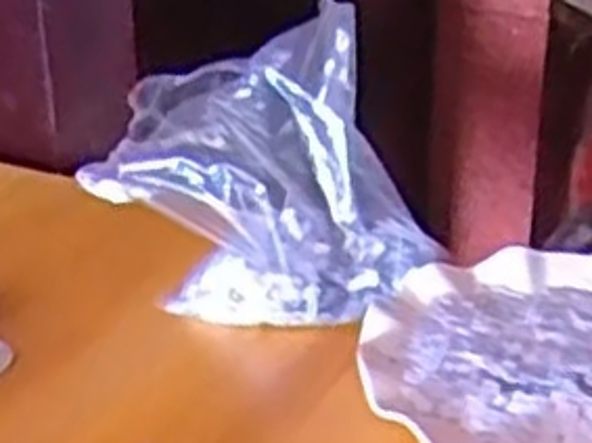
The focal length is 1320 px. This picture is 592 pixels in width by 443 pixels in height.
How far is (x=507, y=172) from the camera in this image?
4.332ft

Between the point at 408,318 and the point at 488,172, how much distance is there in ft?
2.343

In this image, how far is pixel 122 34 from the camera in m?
0.795

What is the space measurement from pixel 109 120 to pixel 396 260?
241 mm

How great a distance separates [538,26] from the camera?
4.095ft

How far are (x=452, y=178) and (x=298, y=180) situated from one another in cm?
67.8

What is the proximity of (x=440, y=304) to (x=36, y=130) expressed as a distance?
1.098 feet

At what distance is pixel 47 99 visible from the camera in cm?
83.8

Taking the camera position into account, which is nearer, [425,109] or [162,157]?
[162,157]

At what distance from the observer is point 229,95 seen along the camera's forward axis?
67.2 centimetres

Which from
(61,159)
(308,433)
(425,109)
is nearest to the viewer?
(308,433)

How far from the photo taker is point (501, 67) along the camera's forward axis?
128.1 cm

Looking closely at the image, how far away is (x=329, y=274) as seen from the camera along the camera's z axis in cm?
65.5

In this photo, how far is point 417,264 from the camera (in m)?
0.687

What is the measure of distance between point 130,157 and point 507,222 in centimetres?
73.9

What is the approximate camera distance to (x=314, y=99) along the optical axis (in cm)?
66.1

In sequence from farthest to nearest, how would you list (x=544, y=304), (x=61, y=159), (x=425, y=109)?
(x=425, y=109), (x=61, y=159), (x=544, y=304)

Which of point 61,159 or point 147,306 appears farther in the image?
point 61,159

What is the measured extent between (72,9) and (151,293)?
8.33 inches

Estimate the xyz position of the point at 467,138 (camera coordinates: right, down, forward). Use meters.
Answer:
(0.170, -0.082, 1.323)

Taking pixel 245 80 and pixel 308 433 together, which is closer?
pixel 308 433

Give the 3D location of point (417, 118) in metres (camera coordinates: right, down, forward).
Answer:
(0.122, -0.104, 1.334)

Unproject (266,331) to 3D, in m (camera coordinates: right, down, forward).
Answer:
(-0.015, 0.055, 0.657)
